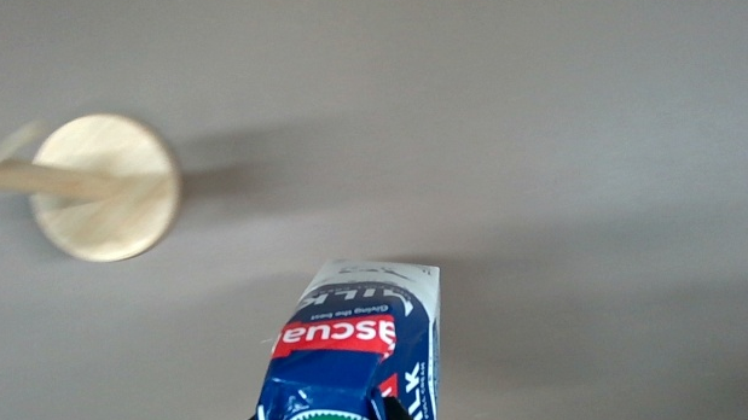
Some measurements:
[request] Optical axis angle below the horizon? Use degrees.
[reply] 88 degrees.
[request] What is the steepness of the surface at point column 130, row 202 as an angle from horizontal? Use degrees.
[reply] 2 degrees.
